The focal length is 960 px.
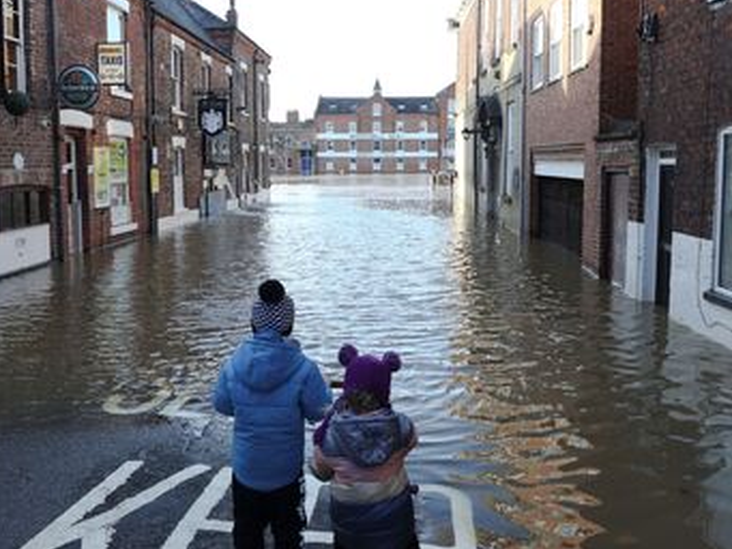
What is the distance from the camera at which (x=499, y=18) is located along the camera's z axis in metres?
31.2

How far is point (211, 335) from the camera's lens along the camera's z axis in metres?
11.8

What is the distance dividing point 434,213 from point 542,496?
31.4 m

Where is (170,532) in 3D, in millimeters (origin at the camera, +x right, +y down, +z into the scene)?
(-1135, 1502, 5549)

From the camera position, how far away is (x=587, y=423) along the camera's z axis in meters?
7.81

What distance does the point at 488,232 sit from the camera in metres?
27.2

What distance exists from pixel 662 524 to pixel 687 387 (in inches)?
140

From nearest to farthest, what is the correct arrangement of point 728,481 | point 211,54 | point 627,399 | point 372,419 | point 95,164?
point 372,419
point 728,481
point 627,399
point 95,164
point 211,54

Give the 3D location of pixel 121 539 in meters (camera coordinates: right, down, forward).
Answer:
(-1.40, 1.51, 5.44)

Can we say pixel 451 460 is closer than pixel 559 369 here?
Yes

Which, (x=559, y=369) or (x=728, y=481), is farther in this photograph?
(x=559, y=369)

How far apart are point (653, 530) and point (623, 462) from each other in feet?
4.14

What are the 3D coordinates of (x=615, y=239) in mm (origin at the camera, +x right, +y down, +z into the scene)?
(4135, -584, 16130)

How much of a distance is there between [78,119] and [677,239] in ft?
45.6

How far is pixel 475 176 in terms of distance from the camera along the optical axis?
3872 cm

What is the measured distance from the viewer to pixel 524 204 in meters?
25.5

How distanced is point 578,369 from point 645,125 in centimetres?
522

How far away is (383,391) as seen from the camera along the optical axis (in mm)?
4164

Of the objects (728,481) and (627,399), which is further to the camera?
(627,399)

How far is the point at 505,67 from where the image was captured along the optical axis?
96.2ft

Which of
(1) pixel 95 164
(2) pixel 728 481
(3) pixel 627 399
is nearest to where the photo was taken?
(2) pixel 728 481

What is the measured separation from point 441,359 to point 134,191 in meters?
18.2

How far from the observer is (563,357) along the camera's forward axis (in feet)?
34.2
